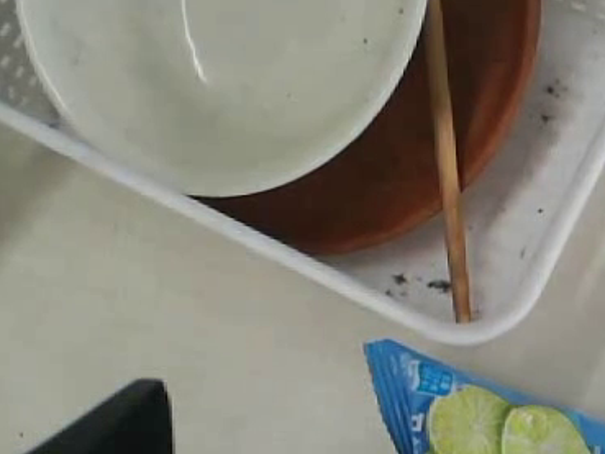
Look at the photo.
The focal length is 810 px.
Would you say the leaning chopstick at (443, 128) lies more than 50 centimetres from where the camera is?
no

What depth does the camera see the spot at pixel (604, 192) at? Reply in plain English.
27.2 centimetres, roughly.

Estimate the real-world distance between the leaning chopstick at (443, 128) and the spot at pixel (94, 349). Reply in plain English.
Best guess: 15.0 centimetres.

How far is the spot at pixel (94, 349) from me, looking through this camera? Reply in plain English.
About 29.8 centimetres.

